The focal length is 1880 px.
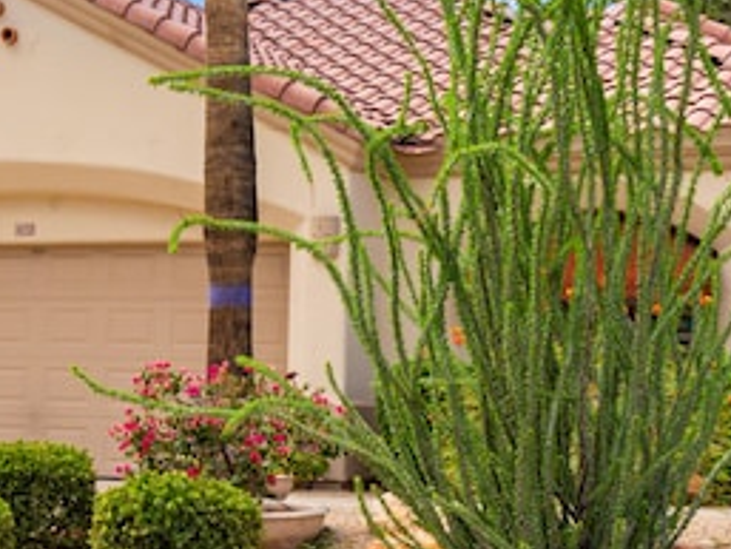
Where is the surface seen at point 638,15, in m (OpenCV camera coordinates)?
(1.14, -1.08, 7.84)

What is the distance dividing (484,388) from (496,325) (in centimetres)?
28

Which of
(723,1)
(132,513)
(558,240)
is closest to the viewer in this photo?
(558,240)

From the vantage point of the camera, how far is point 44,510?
12235 mm

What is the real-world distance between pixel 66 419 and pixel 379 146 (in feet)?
40.2

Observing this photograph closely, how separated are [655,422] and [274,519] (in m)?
4.39

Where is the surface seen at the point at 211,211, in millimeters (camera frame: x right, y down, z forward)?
(-1163, -475, 14243)

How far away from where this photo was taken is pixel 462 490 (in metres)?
8.03

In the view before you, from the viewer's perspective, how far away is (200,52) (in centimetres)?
1749

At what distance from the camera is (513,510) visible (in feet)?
26.1

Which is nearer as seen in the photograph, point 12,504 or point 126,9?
point 12,504

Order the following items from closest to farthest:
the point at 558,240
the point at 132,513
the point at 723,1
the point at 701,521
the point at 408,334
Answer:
1. the point at 558,240
2. the point at 132,513
3. the point at 701,521
4. the point at 408,334
5. the point at 723,1

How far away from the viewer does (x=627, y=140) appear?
803 centimetres

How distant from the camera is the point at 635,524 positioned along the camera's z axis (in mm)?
8163

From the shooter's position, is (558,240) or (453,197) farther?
(453,197)

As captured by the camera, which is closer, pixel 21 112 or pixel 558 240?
pixel 558 240

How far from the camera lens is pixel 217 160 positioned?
46.6 ft

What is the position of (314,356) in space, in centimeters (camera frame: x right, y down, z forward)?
(-47, 75, 1732)

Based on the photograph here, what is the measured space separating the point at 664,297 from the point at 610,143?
2.28 feet

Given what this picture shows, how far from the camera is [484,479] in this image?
7.93 meters

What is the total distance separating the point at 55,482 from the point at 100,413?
6.80 metres

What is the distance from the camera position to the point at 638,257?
8007 mm

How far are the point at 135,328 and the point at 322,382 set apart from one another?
8.72 ft
